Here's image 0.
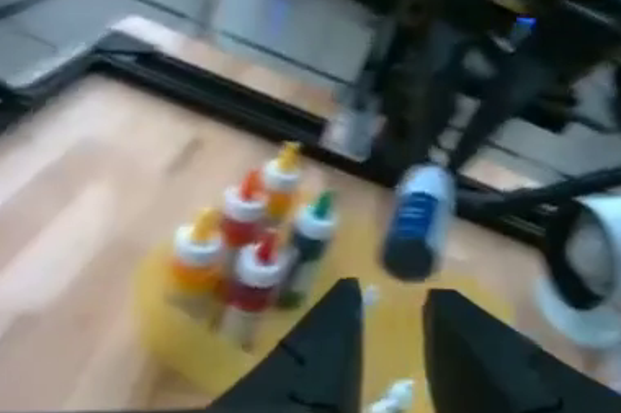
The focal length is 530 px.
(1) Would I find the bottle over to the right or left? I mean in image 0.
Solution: right
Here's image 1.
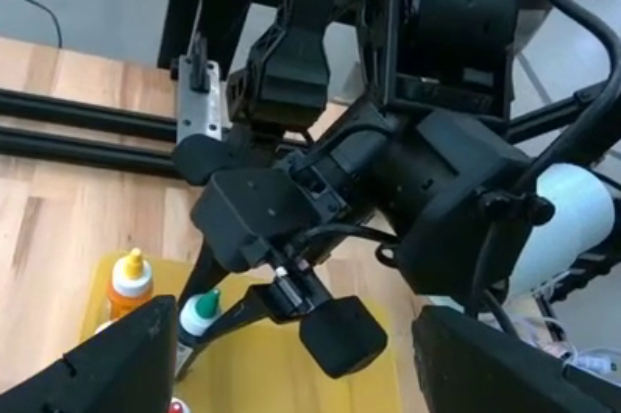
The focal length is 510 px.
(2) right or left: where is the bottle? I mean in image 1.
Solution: left
